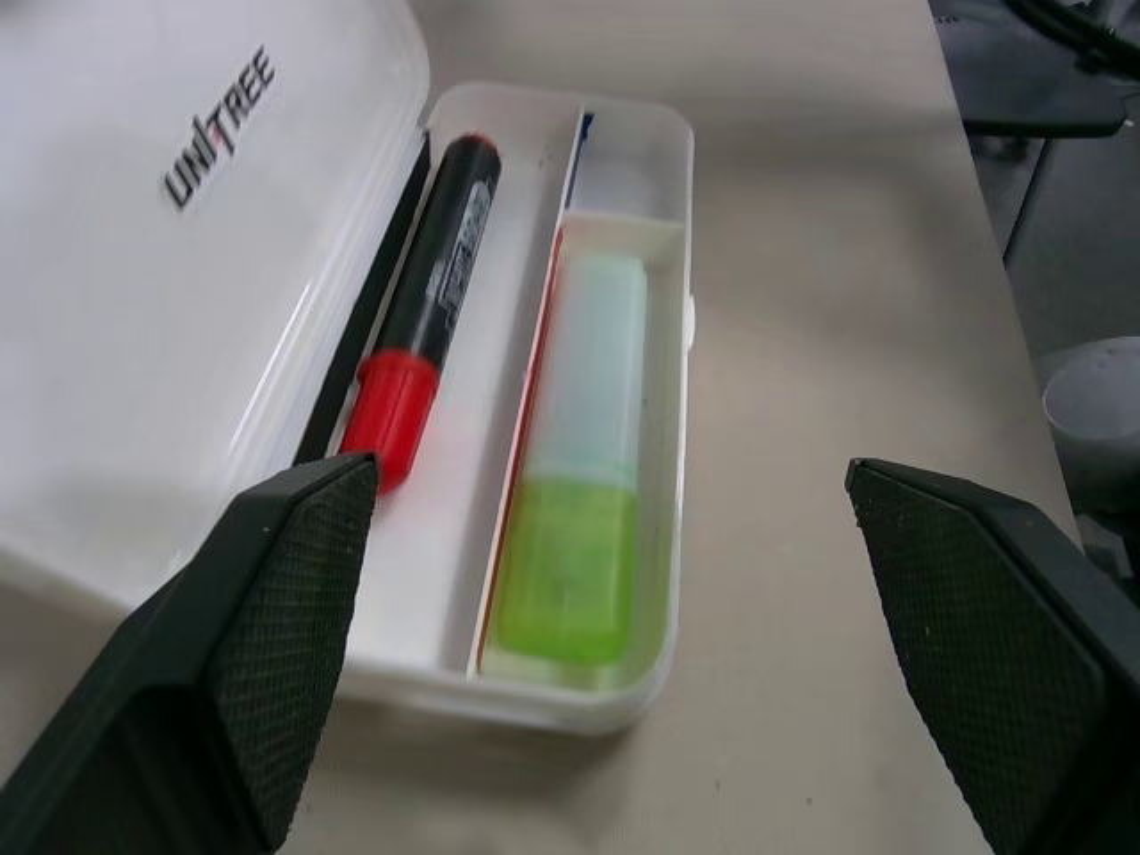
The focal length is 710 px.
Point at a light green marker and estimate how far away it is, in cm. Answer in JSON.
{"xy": [581, 471], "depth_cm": 15.8}
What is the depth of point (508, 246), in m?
0.212
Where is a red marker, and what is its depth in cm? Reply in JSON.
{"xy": [419, 307], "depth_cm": 17.3}
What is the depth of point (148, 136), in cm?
12.0
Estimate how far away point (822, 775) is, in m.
0.137
